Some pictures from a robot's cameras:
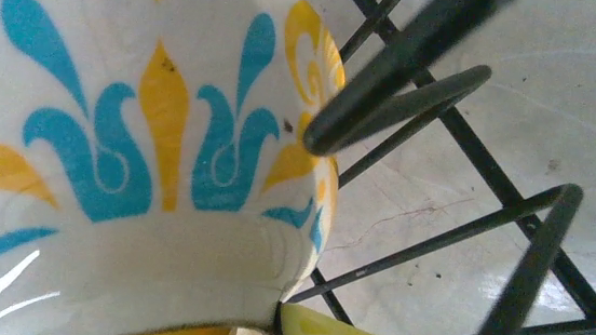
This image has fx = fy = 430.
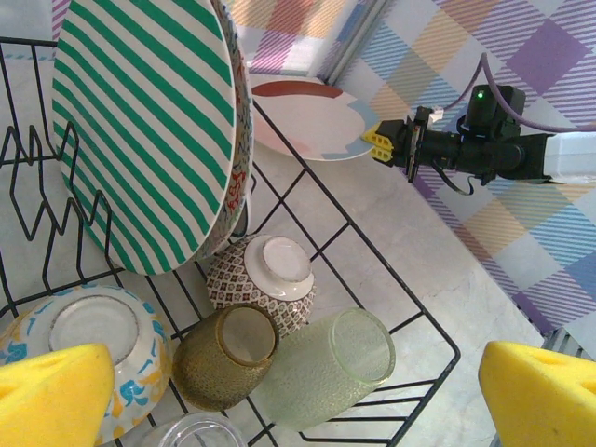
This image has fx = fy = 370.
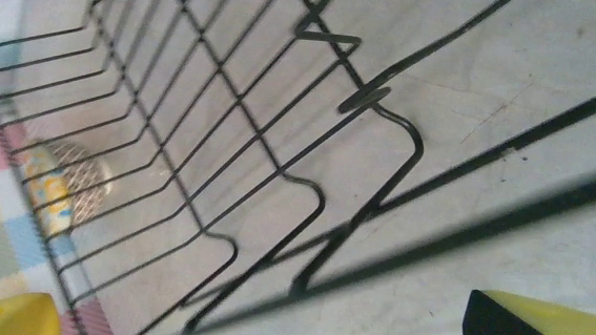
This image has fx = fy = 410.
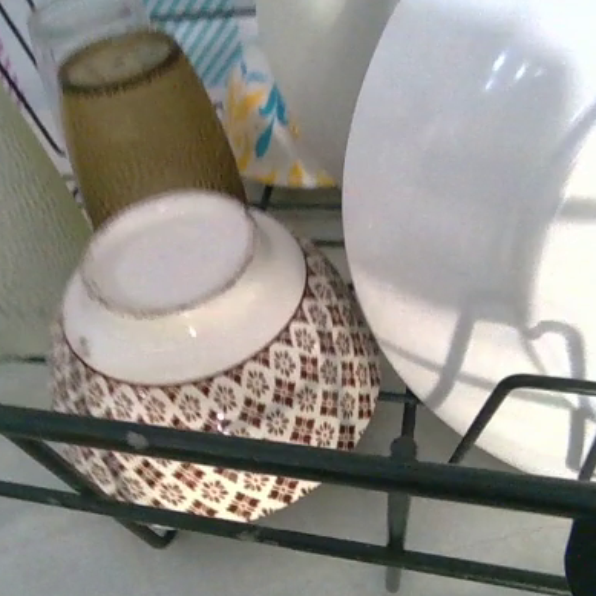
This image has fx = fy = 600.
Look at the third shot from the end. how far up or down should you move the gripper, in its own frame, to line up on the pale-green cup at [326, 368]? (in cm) 12.6 down
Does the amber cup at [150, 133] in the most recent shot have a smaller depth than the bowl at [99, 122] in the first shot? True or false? False
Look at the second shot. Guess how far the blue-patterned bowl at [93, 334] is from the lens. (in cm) 23.9
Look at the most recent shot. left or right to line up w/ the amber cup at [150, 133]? left
